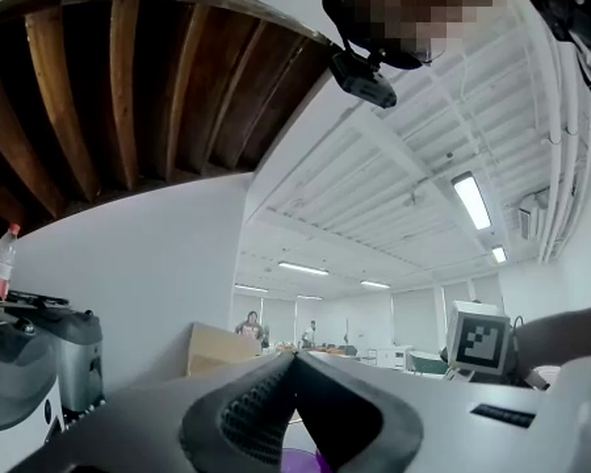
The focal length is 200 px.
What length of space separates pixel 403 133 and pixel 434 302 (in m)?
4.662

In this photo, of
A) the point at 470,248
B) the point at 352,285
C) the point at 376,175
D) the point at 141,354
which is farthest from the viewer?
the point at 352,285

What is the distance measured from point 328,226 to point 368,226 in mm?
592

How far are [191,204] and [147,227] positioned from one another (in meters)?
0.372

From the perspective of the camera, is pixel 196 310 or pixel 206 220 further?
pixel 206 220

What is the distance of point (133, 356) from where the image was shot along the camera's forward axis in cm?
90.2

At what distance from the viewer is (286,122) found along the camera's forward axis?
1363 mm

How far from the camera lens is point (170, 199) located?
1341 millimetres

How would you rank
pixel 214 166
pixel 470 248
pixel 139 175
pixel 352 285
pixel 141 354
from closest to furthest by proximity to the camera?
pixel 141 354
pixel 139 175
pixel 214 166
pixel 470 248
pixel 352 285

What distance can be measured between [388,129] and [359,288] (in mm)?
4455

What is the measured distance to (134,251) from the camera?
1.105m

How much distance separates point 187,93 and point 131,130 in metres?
0.355

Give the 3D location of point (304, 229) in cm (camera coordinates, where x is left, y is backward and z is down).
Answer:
(-12.2, -286.4, -10.6)

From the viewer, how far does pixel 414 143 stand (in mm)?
1510

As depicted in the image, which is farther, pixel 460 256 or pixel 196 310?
pixel 460 256

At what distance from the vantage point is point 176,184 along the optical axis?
1.362 m

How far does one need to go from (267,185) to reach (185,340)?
1.429m

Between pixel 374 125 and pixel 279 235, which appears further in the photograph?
pixel 279 235

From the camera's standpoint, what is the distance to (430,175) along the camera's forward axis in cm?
160.5

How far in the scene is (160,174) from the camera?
1.230 metres

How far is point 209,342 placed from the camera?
1.142 m

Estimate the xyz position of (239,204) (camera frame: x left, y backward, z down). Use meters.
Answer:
(0.495, -1.730, -0.291)

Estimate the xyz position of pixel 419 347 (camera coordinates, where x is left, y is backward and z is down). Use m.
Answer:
(-3.219, -4.156, 2.799)
